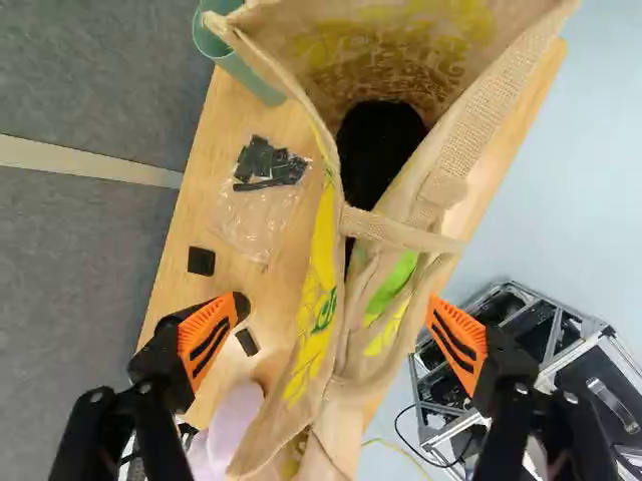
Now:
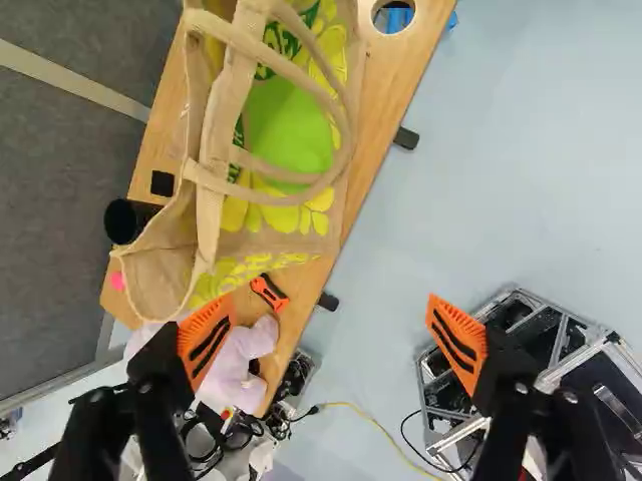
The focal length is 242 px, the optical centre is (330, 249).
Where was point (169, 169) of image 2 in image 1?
[209, 246]
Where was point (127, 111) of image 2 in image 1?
[155, 182]
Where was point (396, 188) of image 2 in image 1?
hidden
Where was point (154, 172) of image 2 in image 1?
[192, 248]
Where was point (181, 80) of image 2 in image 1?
[218, 147]
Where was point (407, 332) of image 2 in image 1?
hidden
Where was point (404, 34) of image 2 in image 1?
hidden
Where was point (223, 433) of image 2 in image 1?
out of view
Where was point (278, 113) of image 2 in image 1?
hidden
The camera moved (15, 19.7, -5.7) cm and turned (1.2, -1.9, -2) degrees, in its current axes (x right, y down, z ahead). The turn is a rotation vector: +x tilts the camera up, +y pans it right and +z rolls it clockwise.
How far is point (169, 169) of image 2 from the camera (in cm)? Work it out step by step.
Same point in image 1: (209, 246)
Lens distortion: small
Corrected for the turn = (209, 246) rotated by (-1.2, 1.9, 2) degrees = (219, 247)
Shift in y = 247 - 169 = 78 px
Pixels from centre = 247 - 249 = -2 px
Depth = (focal length × move down - pixels from centre × move ahead) / shift = (242 × 19.7 - (-2) × (-5.7)) / 78 = (4767.4 - 11.4) / 78 = 4756 / 78 = 61.0 cm
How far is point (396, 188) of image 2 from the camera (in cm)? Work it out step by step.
Same point in image 1: hidden, so can't triangulate
Depth ≈ 113.1 cm
